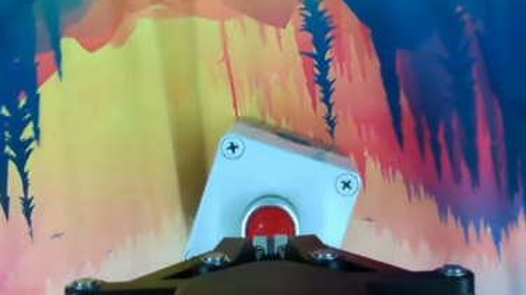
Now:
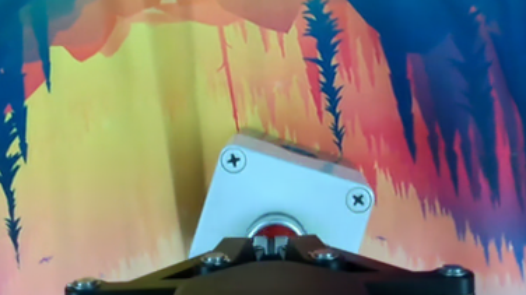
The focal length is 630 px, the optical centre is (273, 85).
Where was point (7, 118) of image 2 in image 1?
[21, 104]
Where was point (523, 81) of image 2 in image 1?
[505, 77]
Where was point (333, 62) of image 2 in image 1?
[327, 56]
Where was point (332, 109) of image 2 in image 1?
[325, 100]
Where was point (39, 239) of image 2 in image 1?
[51, 217]
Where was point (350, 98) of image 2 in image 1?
[342, 90]
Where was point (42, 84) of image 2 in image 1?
[54, 73]
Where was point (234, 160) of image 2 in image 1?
[233, 147]
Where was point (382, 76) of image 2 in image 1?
[373, 70]
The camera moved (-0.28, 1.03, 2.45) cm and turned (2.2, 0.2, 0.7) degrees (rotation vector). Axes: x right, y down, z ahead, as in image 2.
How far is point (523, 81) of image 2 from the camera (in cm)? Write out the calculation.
In image 1: (505, 77)
Lens distortion: small
Without the rotation = (505, 77) rotated by (-2.2, -0.2, -0.7) degrees = (503, 98)
Parallax in x = 503 − 523 = -20 px
Pixels from centre = 503 − 273 = 230 px
Depth = (focal length × move right − pixels from centre × move ahead) ÷ parallax = (630 × (-0.28) − 230 × 2.45) ÷ (-20) = (-176.4 − 563.5) ÷ (-20) = -739.9 ÷ (-20) = 37.0 cm
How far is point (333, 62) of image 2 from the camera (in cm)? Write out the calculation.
In image 1: (327, 56)
Lens distortion: small
Without the rotation = (327, 56) rotated by (-2.2, -0.2, -0.7) degrees = (325, 80)
Parallax in y = 80 − 62 = 18 px
Pixels from centre = 80 − 85 = -5 px
Depth = (focal length × move down − pixels from centre × move ahead) ÷ parallax = (630 × 1.03 − (-5) × 2.45) ÷ 18 = (648.9 − (-12.25)) ÷ 18 = 661.15 ÷ 18 = 36.7 cm
